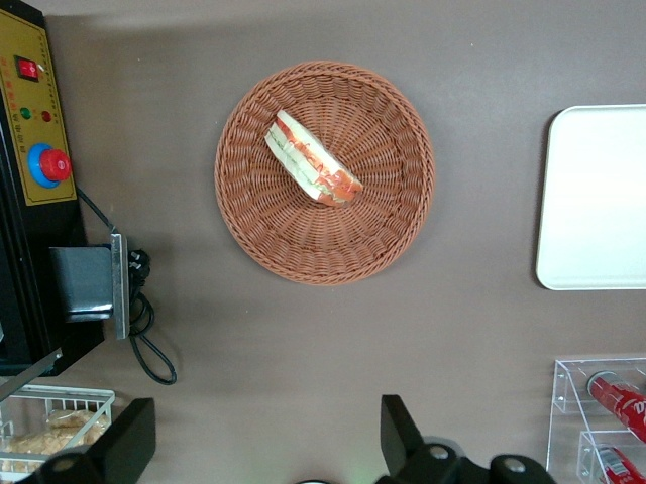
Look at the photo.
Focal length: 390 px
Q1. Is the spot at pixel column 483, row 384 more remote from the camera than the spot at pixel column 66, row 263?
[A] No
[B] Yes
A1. B

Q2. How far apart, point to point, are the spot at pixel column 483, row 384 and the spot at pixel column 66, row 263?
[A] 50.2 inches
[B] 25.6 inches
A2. B

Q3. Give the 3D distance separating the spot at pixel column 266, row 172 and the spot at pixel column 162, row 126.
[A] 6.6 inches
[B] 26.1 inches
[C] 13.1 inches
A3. A

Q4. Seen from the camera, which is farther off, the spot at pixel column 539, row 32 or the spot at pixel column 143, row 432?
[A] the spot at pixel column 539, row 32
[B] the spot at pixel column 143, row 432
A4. A

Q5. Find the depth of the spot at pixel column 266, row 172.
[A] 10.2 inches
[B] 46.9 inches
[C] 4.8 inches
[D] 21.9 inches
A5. D

